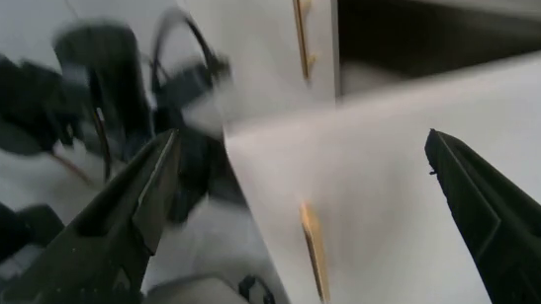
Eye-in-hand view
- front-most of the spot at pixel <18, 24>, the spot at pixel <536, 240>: the spot at pixel <536, 240>
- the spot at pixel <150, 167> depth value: 0.104 metres
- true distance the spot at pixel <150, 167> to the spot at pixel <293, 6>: 0.475 metres
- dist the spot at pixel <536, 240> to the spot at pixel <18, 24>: 0.775 metres
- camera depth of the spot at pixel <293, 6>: 0.508 metres
